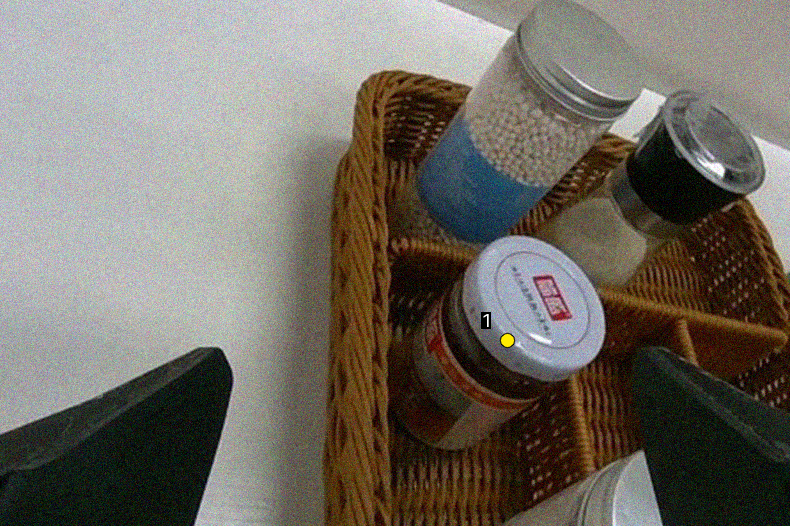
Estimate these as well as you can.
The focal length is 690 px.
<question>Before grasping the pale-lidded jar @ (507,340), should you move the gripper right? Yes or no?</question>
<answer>Yes</answer>
